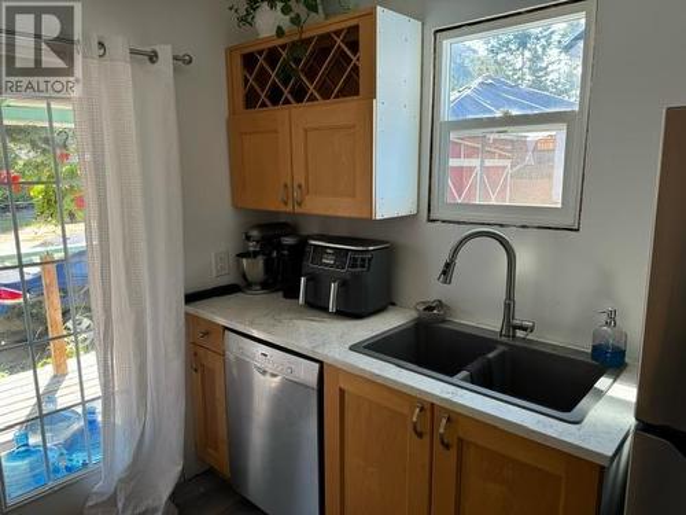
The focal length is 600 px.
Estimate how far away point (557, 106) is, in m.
2.119
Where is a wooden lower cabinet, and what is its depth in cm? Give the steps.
Position in the image: (210, 407)
Edges: (202, 345), (220, 473)
Span in pixels = √((220 − 202)² + (473 − 345)²) = 129 px
True span ≈ 57.0 cm
Depth = focal length × true span ÷ span in pixels = 600 × 57.0 ÷ 129 = 265.1 cm
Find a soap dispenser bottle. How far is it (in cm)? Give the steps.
Position in the image: (609, 342)
Edges: (609, 308), (609, 367)
Span in pixels = 367 − 308 = 59 px
True span ≈ 19.3 cm
Depth = focal length × true span ÷ span in pixels = 600 × 19.3 ÷ 59 = 196.3 cm
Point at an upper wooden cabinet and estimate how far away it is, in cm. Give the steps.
Position in the image: (328, 117)
Edges: (257, 208), (408, 18)
Span in pixels = √((408 − 257)² + (208 − 18)²) = 243 px
True span ≈ 96.0 cm
Depth = focal length × true span ÷ span in pixels = 600 × 96.0 ÷ 243 = 237.0 cm
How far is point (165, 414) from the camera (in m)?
2.506
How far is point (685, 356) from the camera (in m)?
1.355
